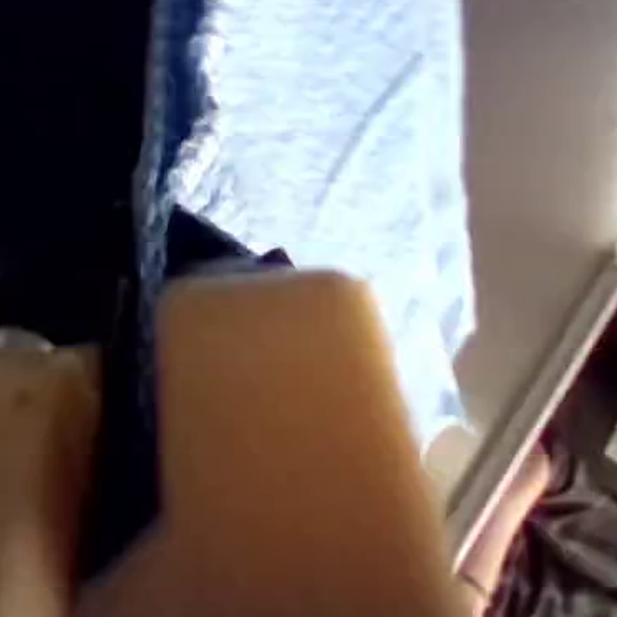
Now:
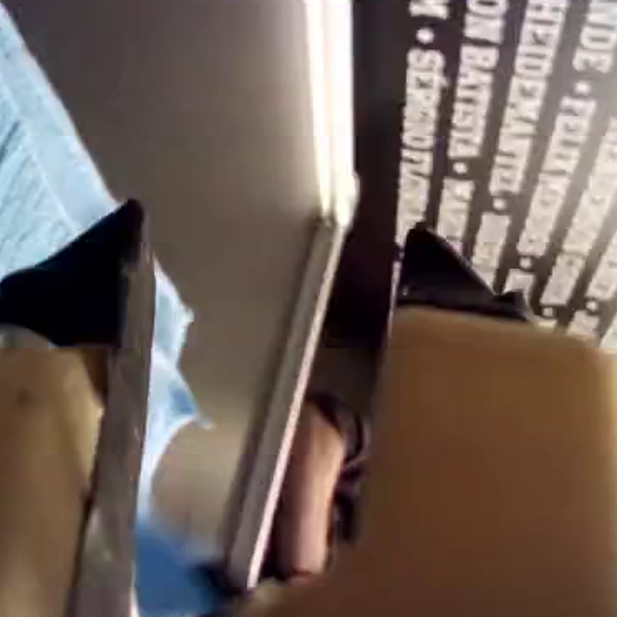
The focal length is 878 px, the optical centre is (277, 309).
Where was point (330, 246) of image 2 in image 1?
[616, 284]
